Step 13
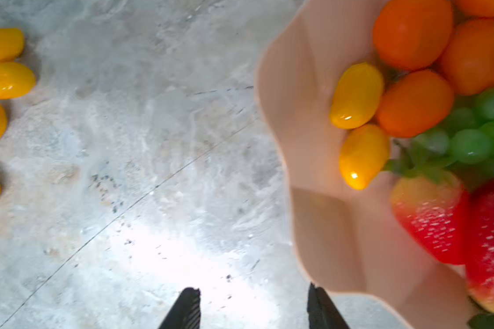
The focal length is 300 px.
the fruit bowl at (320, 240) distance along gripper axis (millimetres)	58
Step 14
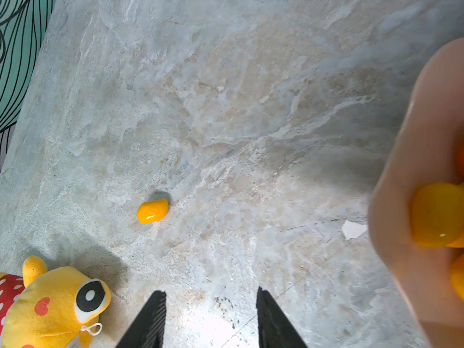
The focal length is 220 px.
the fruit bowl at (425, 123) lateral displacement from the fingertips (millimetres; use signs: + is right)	+142
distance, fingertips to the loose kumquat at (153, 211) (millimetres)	164
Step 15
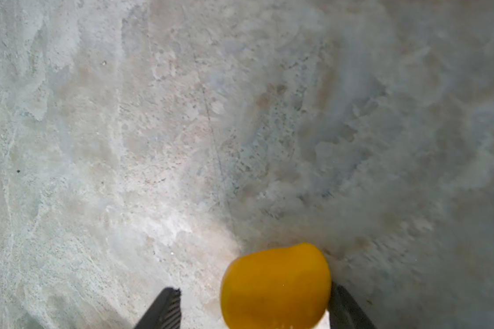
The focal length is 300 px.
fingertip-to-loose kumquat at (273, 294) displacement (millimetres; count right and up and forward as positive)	+8, +9, -4
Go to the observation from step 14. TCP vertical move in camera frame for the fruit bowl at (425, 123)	up
